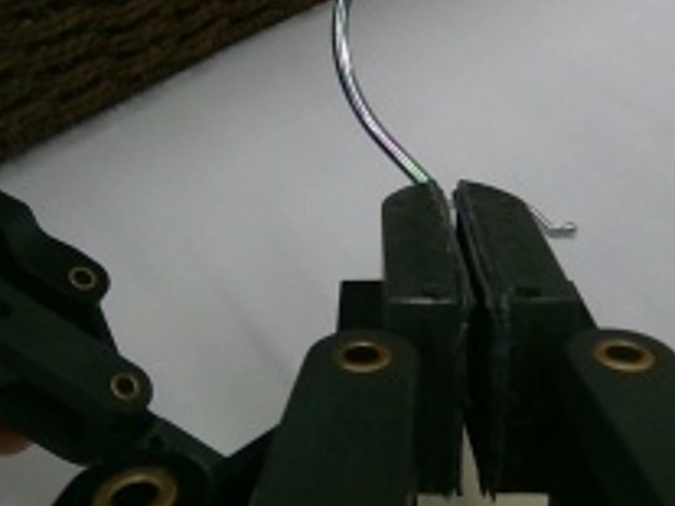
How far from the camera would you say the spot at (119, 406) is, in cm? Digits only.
12.6
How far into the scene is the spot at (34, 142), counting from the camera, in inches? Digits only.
10.6
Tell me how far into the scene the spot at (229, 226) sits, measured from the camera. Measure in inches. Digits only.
9.3
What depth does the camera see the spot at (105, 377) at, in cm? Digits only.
12.8
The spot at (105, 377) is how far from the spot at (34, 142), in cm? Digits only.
17.0
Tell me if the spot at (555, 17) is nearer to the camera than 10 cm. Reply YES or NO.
NO
